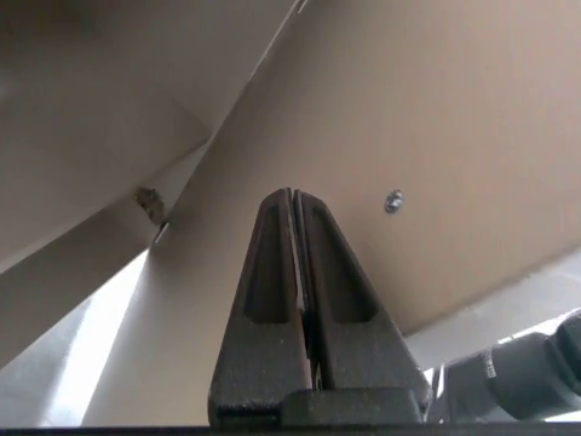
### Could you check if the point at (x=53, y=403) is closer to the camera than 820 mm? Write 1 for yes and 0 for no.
1

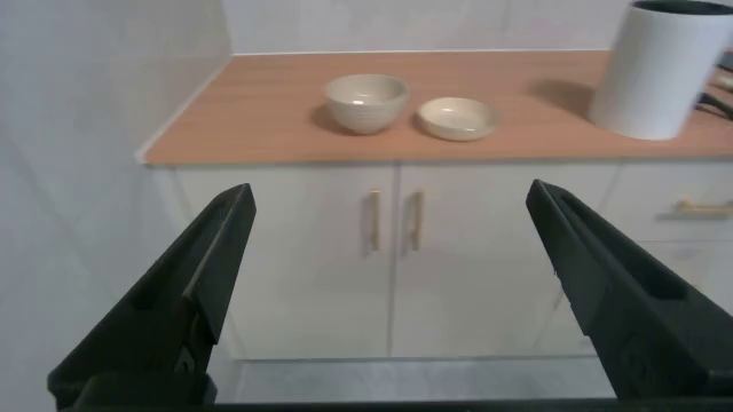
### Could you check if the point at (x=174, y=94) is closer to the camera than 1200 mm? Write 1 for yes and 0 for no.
1

